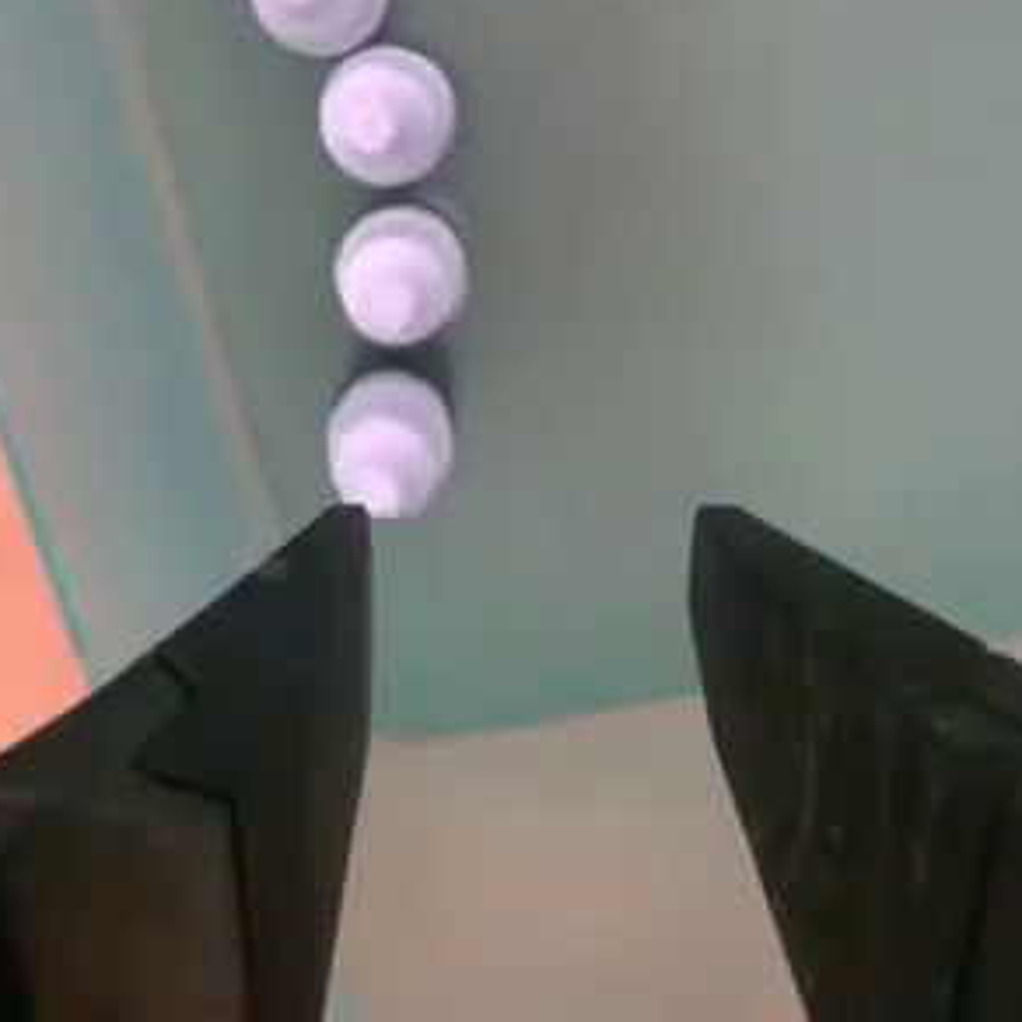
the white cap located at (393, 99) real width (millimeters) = 17
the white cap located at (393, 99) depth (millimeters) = 139
